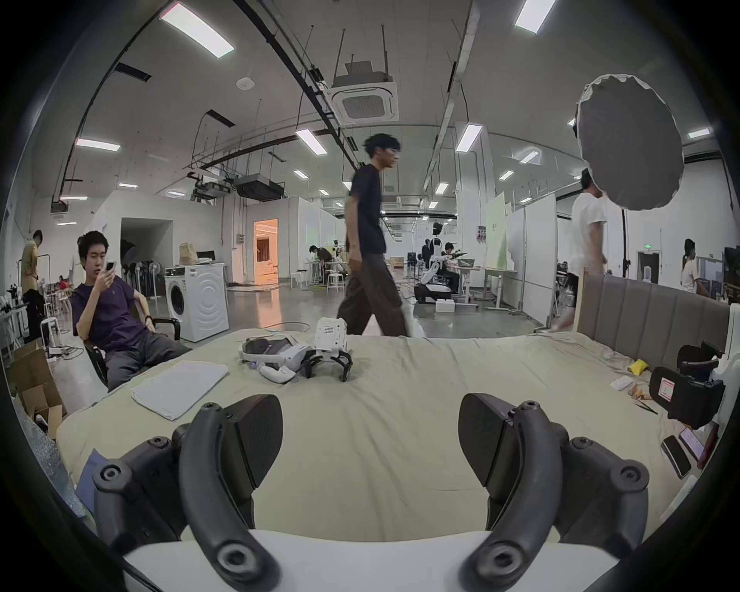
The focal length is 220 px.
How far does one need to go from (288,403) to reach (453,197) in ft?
24.818

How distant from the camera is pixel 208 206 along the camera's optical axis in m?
5.498

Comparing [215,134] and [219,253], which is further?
[219,253]

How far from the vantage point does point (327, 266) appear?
6276 millimetres

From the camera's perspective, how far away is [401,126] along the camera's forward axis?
492.4 cm

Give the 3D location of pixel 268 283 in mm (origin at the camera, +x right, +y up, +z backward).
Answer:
(-3265, 425, -6536)

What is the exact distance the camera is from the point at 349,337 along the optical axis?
3.353 feet

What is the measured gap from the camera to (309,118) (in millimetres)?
3700

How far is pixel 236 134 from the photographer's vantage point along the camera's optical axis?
429.0cm

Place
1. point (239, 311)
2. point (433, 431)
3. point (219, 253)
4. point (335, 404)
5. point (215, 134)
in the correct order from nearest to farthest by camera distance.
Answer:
point (433, 431) < point (335, 404) < point (239, 311) < point (215, 134) < point (219, 253)

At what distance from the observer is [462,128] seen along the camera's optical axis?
4473 millimetres

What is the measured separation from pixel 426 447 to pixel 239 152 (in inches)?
250.09

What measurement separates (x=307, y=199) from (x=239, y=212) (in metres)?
2.443

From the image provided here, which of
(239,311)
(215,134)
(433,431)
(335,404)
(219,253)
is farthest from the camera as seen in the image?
(219,253)

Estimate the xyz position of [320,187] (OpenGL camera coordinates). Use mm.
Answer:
(-1791, 3930, -7078)

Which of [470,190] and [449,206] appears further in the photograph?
[449,206]

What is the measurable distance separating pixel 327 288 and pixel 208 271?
12.066 ft

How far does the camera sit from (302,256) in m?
6.728

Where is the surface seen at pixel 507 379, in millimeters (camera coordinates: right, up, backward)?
(448, -271, -592)

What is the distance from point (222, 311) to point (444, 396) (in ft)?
8.534

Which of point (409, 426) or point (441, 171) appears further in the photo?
point (441, 171)

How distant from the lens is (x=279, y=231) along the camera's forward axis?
6.614m

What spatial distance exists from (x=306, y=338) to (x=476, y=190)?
6.088 metres
